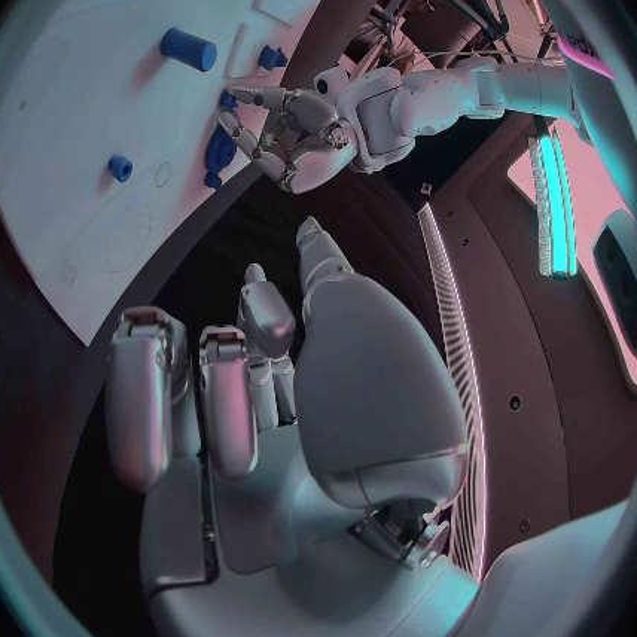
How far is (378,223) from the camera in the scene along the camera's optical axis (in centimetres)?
168.7

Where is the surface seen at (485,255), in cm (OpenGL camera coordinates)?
(193.5, 55.2, -180.5)

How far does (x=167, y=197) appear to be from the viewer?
173 mm

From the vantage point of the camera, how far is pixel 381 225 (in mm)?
1724

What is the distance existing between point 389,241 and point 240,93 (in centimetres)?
174.9

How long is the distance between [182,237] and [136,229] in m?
0.130

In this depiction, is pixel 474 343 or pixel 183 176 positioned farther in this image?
pixel 474 343

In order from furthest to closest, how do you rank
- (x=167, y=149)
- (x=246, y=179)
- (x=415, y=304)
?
(x=415, y=304), (x=246, y=179), (x=167, y=149)

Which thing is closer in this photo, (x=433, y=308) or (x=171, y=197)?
(x=171, y=197)

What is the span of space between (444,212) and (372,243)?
1.966m

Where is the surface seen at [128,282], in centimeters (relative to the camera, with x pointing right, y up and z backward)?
(-22.5, 3.2, -17.2)

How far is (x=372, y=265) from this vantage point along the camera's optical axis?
1.371 metres

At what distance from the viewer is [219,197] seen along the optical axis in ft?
1.087

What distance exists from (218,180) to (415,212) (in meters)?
3.447

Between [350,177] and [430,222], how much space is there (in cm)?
177.2

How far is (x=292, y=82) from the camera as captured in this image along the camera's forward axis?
0.938 feet

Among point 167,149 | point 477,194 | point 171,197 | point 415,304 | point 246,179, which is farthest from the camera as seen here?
point 477,194

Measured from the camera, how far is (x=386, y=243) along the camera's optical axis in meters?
1.648

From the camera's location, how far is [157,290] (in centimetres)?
26.4

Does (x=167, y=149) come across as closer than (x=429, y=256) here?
Yes

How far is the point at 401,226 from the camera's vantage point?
209.2 centimetres

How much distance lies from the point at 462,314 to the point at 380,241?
1210 millimetres

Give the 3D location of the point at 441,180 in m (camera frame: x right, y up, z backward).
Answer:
(2.031, 1.767, -2.629)
